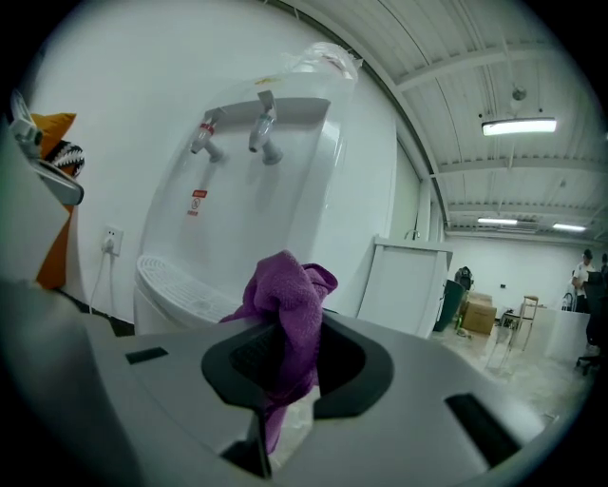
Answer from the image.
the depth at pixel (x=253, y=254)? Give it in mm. 169 millimetres
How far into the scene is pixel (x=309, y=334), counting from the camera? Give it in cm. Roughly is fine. 8 centimetres
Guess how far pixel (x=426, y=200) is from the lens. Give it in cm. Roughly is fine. 231 centimetres
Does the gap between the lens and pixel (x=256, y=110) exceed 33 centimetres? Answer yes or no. no
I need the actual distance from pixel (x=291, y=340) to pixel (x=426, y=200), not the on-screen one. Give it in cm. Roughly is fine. 343 centimetres
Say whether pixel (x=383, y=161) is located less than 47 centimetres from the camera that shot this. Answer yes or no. no
